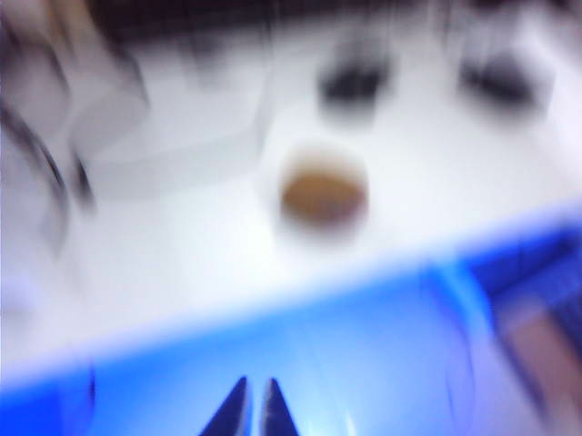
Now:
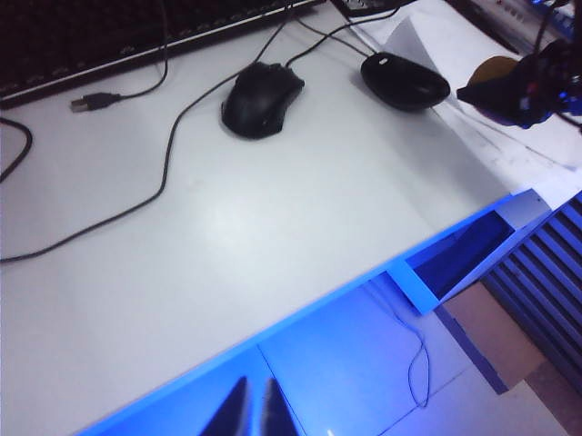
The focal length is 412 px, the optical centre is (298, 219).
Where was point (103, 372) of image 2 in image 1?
[183, 282]
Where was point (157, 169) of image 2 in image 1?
[250, 109]
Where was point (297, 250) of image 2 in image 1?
[378, 206]
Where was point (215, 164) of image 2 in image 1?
[305, 113]
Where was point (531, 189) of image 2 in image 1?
out of view
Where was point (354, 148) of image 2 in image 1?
[446, 118]
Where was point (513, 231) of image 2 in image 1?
out of view
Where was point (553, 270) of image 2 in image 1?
out of view
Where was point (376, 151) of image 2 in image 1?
[470, 124]
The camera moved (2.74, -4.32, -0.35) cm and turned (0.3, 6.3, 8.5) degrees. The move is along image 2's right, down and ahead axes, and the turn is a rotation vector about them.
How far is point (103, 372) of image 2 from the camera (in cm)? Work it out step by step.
In image 1: (183, 282)
Lens distortion: small
With the camera's turn undone = (183, 282) rotated by (-0.3, -6.3, -8.5) degrees = (144, 307)
Parallax in y = 307 - 372 = -65 px
Pixels from centre = 307 - 219 = 88 px
Depth = (focal length × move down - pixels from centre × move ahead) / parallax = (412 × (-4.32) - 88 × (-0.35)) / (-65) = (-1779.84 - (-30.8)) / (-65) = -1749.04 / (-65) = 26.9 cm
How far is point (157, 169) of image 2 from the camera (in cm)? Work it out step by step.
In image 1: (250, 109)
Lens distortion: small
With the camera's turn undone = (250, 109) rotated by (-0.3, -6.3, -8.5) degrees = (188, 121)
Parallax in y = 121 - 169 = -48 px
Pixels from centre = 121 - 219 = -98 px
Depth = (focal length × move down - pixels from centre × move ahead) / parallax = (412 × (-4.32) - (-98) × (-0.35)) / (-48) = (-1779.84 - 34.3) / (-48) = -1814.14 / (-48) = 37.8 cm
